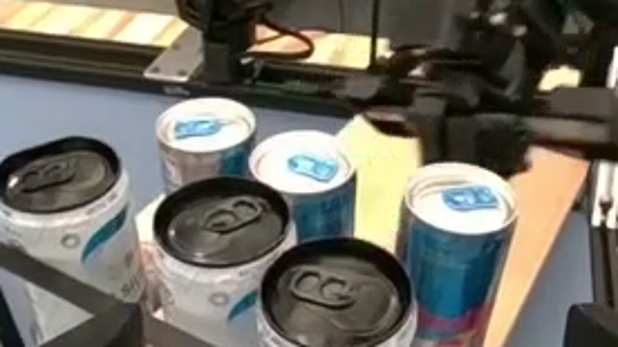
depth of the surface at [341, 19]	2433 mm
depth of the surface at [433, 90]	434 mm
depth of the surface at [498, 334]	467 mm
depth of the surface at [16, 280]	323 mm
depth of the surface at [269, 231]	292 mm
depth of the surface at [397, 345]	262 mm
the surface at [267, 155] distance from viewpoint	371 mm
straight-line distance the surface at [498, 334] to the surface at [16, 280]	298 mm
